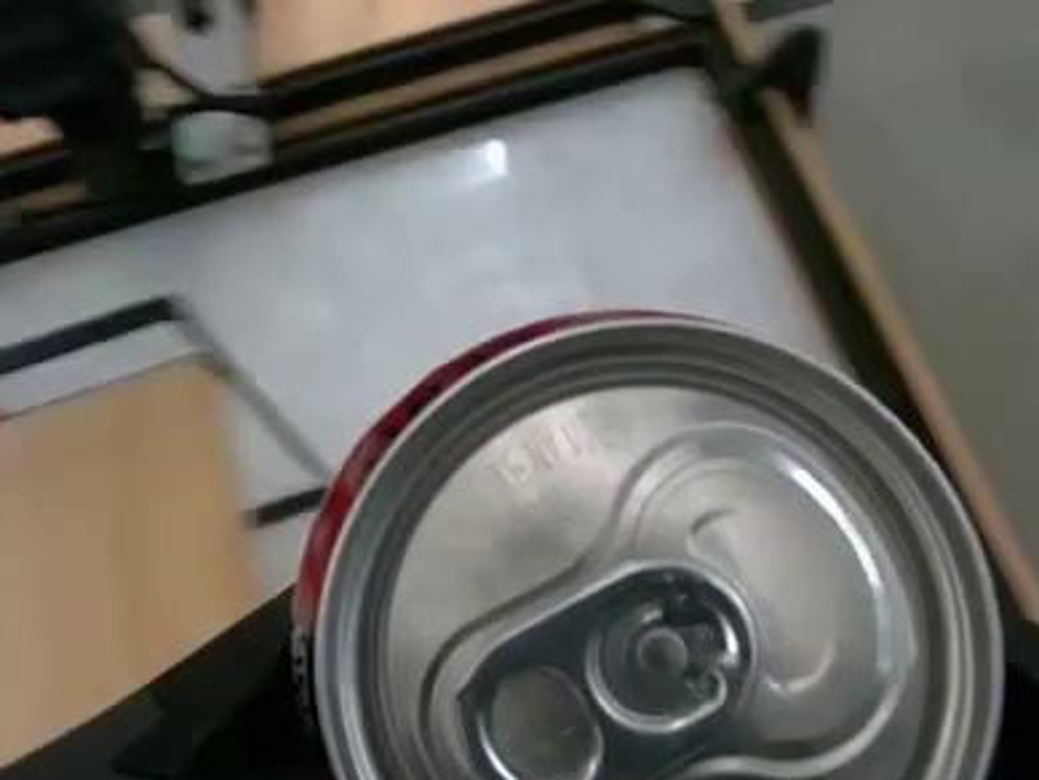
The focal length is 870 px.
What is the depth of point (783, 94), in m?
0.509
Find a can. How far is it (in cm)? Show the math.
Pixel: (650, 658)
Opposite edges: (297, 635), (1000, 635)
Apparent size = 1000 - 297 = 703 px
True size ≈ 5.8 cm
Depth = focal length × true size / apparent size = 870 × 5.8 / 703 = 7.2 cm
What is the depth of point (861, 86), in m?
1.538
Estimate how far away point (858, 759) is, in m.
0.068
